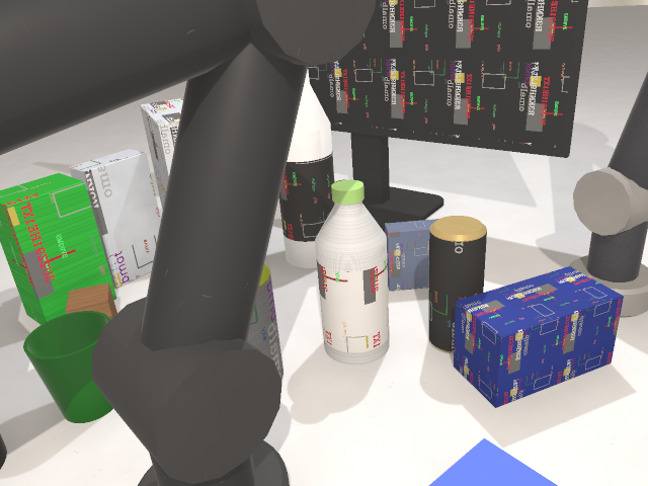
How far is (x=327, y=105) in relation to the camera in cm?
88.8

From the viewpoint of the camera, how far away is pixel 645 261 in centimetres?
70.2

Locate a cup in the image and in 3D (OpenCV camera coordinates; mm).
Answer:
(71,368), at (-217, 108, 477)

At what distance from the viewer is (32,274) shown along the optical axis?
2.054ft

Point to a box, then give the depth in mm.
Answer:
[408, 254], 662 mm

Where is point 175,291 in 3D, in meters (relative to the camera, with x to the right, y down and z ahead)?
(-0.084, 0.027, 0.313)

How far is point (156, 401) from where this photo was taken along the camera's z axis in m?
0.299

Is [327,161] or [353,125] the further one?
[353,125]

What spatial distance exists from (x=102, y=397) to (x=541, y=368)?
1.309 ft

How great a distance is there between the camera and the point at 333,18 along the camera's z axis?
11.54 inches

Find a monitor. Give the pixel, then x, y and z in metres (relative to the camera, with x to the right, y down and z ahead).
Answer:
[454,86], at (0.175, -0.211, 0.748)

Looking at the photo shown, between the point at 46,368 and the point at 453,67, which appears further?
the point at 453,67

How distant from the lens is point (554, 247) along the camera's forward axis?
754 millimetres

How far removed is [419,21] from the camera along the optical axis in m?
0.741

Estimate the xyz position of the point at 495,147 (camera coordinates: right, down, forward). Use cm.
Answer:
(23.1, -12.9, 74.6)

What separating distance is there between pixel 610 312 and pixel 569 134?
0.889ft

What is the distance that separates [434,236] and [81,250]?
0.420 metres

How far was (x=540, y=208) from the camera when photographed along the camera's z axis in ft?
2.874

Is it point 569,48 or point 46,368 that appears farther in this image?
point 569,48

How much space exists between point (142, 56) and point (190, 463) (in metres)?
0.219
